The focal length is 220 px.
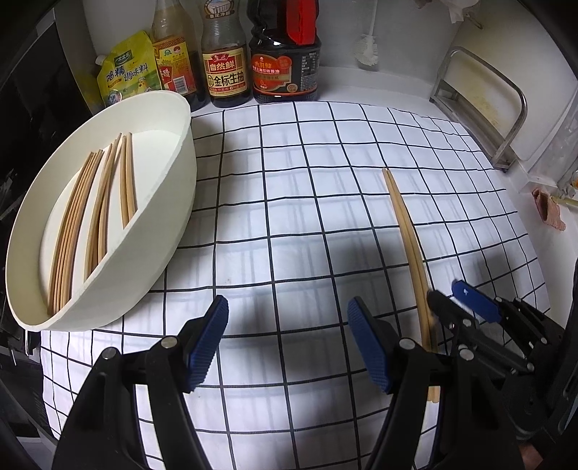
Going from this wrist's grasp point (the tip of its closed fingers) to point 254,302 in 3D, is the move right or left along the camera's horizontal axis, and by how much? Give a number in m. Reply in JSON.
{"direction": "left", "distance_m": 0.025}

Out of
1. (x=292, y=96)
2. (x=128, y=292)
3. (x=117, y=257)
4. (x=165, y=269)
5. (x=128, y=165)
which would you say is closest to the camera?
(x=117, y=257)

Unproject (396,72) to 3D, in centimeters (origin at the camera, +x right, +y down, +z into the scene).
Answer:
(21.6, -33.8, 30.3)

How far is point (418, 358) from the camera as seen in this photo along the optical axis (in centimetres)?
6.3

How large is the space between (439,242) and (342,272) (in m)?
0.113

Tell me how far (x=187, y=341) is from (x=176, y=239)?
10.5 centimetres

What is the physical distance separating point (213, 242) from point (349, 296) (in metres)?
0.121

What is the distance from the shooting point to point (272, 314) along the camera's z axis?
0.517 feet

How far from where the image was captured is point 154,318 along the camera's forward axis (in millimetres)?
151

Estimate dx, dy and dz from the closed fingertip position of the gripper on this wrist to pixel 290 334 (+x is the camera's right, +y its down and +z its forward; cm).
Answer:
(0.2, 3.2, 2.0)

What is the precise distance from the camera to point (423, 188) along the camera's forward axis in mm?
217

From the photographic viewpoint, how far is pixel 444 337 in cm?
14.5

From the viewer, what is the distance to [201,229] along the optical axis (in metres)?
0.189

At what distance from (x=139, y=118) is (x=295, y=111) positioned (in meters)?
0.211

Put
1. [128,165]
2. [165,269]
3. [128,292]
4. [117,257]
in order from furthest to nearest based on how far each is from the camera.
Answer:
1. [128,165]
2. [165,269]
3. [128,292]
4. [117,257]

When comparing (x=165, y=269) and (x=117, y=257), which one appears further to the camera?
(x=165, y=269)

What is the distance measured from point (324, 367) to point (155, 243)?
0.145m

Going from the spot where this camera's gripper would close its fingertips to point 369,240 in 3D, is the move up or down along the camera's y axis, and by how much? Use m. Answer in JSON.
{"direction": "up", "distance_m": 0.037}

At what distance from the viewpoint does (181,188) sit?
0.145 metres

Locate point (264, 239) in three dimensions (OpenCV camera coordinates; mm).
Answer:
(-19, -3, 185)

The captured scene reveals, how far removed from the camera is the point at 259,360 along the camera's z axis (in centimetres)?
14.2

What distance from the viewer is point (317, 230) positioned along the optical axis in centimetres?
18.9

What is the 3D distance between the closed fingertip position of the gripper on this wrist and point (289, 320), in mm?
33

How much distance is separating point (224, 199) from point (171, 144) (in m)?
0.103

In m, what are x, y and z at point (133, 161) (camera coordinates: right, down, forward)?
(-0.184, -0.097, 0.203)

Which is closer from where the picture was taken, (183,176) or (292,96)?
(183,176)

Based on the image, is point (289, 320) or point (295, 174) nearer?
point (289, 320)
